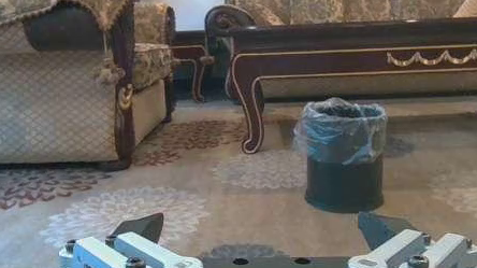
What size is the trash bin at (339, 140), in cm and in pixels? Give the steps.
Actual span ≈ 34.3 cm
Edges: (336, 211), (341, 99)
Span in pixels = √((341 − 336)² + (211 − 99)²) = 112 px
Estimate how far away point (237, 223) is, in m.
1.13
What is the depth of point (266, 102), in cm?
286.5
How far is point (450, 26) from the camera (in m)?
1.59
